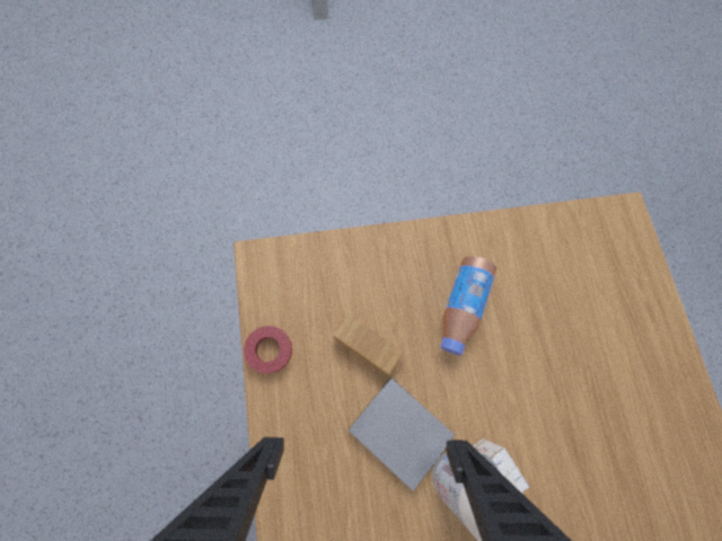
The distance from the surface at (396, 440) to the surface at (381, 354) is 10.8 centimetres.
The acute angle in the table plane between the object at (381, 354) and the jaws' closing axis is 33°.
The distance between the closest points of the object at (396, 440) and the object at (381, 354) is 0.6 centimetres.
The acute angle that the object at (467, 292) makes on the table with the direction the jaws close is 69°.
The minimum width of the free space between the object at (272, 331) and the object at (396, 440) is 11.5 centimetres.
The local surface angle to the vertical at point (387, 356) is 90°.
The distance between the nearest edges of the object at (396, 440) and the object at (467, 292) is 7.3 centimetres.
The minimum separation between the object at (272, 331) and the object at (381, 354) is 5.6 centimetres.
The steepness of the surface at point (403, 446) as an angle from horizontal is 0°.
